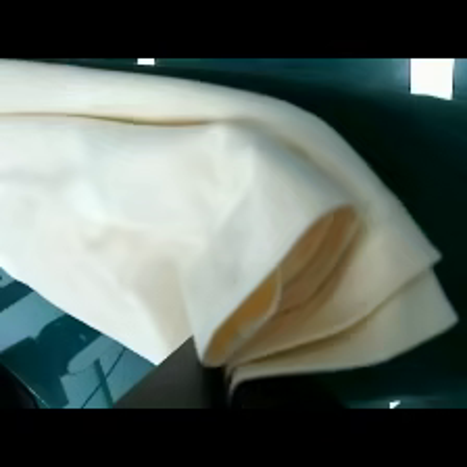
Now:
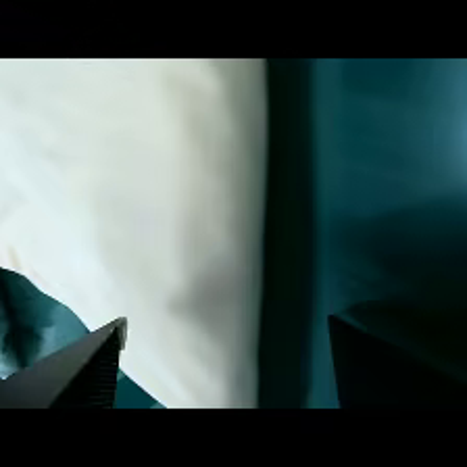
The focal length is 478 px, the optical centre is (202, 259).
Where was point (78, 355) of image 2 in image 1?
on the gripper
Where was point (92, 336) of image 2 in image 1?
on the gripper
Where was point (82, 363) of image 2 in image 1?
on the gripper
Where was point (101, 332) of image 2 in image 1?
on the gripper
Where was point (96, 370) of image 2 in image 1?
on the gripper
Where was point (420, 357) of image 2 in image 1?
on the gripper
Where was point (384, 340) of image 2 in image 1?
on the gripper
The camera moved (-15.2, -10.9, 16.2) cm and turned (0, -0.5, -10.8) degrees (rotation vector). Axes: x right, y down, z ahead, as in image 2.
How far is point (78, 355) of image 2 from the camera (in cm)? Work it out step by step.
Same point in image 1: it moves with the camera, so can't triangulate
Estimated depth ~ 13.0 cm
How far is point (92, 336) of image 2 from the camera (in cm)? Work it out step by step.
Same point in image 1: it moves with the camera, so can't triangulate
Estimated depth ~ 14.5 cm
